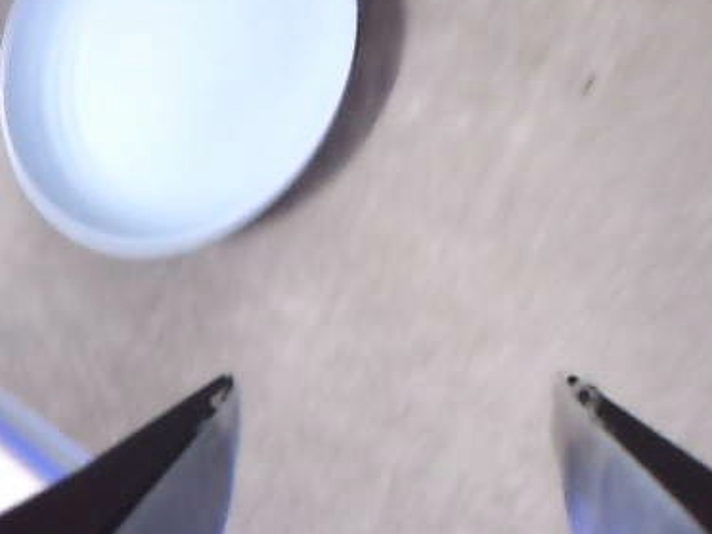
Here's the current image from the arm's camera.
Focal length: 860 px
Seen from the wrist camera, the blue plate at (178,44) is offset from the fingertips by 116 mm left.
The forward distance from the fingertips along the gripper's pointing direction to the blue plate is 323 mm.
